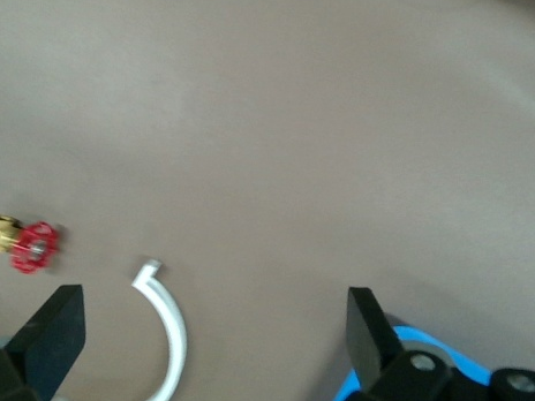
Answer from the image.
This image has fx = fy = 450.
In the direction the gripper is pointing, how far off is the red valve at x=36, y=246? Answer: 0.264 metres
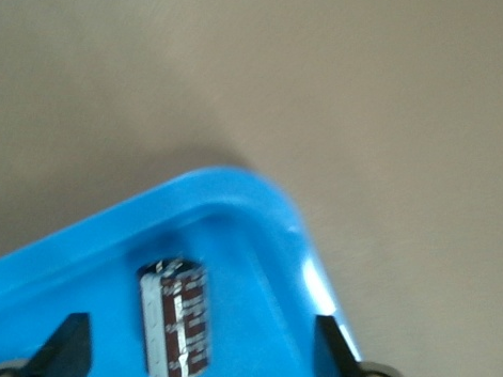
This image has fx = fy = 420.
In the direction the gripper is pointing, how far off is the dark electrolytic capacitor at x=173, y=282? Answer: 0.017 metres
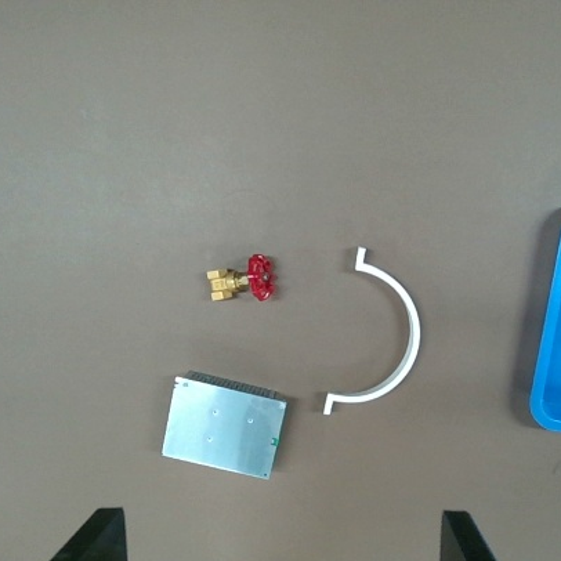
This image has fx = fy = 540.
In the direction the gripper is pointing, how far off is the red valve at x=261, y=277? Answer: 0.430 metres
